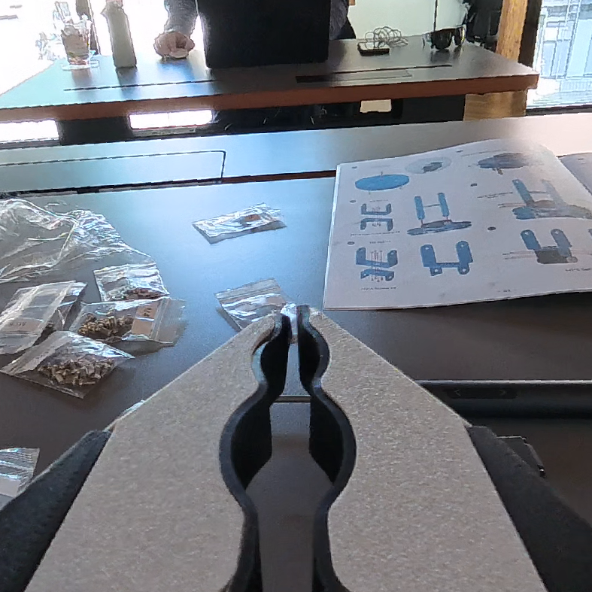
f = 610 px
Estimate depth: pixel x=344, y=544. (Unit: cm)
roughly 7.3 cm
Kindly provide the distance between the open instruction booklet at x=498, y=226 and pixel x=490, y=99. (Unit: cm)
roughly 290.3 cm
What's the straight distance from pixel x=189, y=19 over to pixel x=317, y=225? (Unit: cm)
roughly 175.7 cm
